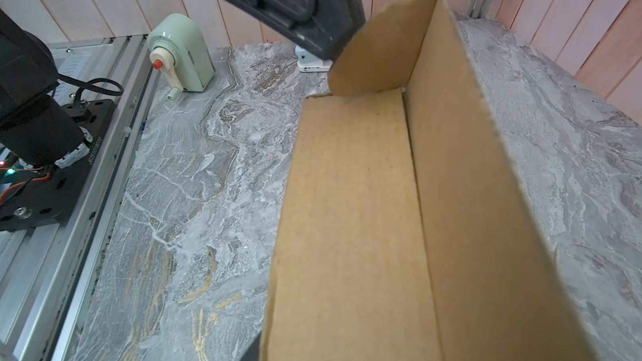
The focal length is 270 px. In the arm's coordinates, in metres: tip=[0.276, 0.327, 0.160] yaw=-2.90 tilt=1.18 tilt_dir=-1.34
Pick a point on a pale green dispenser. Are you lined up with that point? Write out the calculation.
Pale green dispenser: at (179, 55)
Going straight down, the gripper lands at: (353, 333)
Error right in the image ≈ -0.248 m
Error up in the image ≈ 0.351 m
Image right, in the arm's axes = (cos(yaw), sin(yaw)) = (cos(-2.90), sin(-2.90)) = (-0.971, -0.239)
Image up, in the arm's axes = (-sin(yaw), cos(yaw)) = (0.239, -0.971)
Move = error right × image right + error up × image up = -0.248 × (-0.971, -0.239) + 0.351 × (0.239, -0.971) = (0.325, -0.282) m
New position = tip + move = (0.276, 0.327) + (0.325, -0.282) = (0.601, 0.045) m
Length of the move = √(0.325² + (-0.282)²) = 0.430 m
Lined up (within 0.02 m)? 0.430 ≥ 0.02, so no
